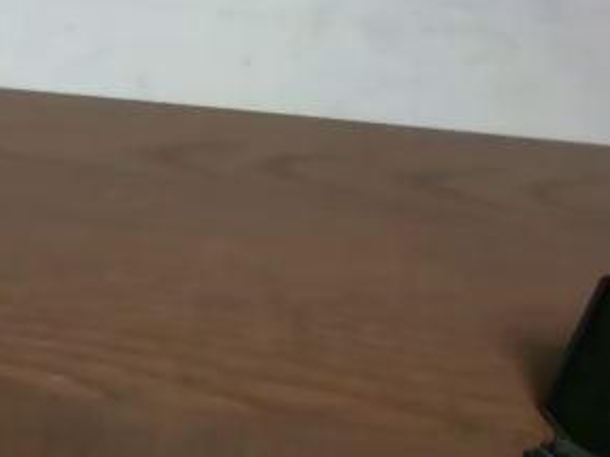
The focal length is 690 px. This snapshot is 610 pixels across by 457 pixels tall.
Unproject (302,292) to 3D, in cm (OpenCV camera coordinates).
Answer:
(-0.3, 3.7, 40.7)

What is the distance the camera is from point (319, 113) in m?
0.62

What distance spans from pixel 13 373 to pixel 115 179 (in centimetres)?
19.8

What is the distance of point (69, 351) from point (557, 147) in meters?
0.48

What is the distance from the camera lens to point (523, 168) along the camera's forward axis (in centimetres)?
59.9

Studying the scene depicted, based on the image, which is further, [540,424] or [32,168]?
[32,168]

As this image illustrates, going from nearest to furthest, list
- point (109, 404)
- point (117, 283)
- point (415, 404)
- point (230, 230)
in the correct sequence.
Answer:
point (109, 404), point (415, 404), point (117, 283), point (230, 230)

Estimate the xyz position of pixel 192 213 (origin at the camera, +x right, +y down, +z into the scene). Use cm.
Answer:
(-7.7, -1.0, 46.0)

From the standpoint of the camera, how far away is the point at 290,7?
1.872 ft

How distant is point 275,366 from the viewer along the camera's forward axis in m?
0.35

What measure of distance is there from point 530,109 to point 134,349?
1.440ft

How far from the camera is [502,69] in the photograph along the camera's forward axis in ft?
2.02

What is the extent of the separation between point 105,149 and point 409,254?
0.780 feet

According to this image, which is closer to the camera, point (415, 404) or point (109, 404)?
point (109, 404)

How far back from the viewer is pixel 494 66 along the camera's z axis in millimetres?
615

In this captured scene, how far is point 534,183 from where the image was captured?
1.896 ft

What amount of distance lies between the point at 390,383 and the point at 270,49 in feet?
1.09

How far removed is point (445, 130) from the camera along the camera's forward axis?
2.105 ft

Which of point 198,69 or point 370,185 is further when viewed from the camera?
point 198,69

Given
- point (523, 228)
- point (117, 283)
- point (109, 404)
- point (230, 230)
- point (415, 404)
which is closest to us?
point (109, 404)

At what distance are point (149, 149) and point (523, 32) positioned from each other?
12.67 inches

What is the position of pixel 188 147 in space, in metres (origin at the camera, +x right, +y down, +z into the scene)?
(-0.094, -0.064, 0.539)

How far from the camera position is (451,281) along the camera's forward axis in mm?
442
